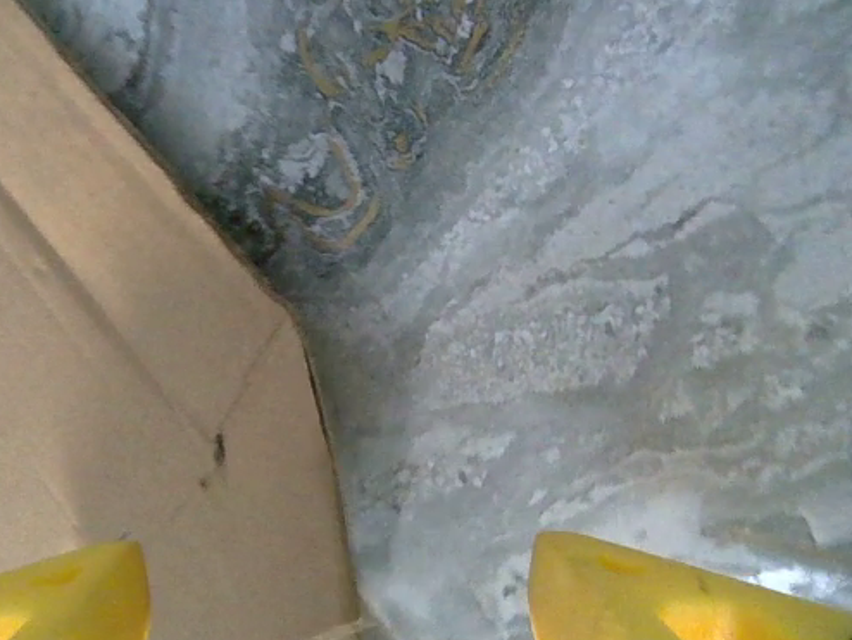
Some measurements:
* **the cardboard at x=31, y=364 depth:** 0.188 m
* **required lateral move for the cardboard at x=31, y=364:** Left
